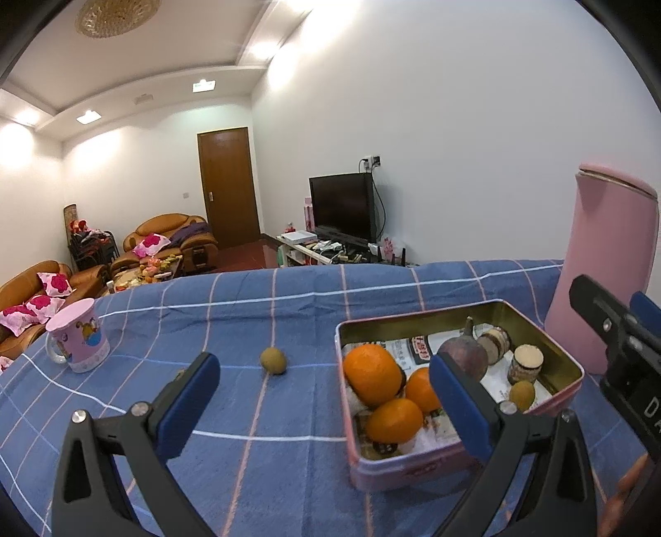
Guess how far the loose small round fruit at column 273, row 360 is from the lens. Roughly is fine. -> 24 centimeters
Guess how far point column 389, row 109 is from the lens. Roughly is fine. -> 125 centimeters
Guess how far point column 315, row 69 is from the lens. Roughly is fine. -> 173 centimeters
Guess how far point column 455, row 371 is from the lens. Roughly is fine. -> 9 centimeters
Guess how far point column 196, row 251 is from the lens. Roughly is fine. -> 295 centimeters
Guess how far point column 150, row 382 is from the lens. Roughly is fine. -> 23 centimeters
